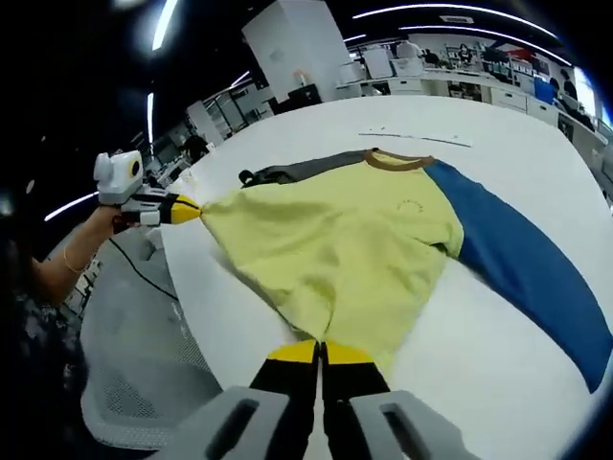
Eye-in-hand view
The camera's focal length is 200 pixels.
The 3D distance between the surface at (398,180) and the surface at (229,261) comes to 303 millimetres.
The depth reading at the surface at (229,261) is 313 millimetres.
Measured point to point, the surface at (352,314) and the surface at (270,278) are 116 millimetres apart.
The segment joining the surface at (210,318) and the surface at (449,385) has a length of 295 millimetres.
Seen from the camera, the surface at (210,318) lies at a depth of 247 millimetres.
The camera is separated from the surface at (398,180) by 286 millimetres.
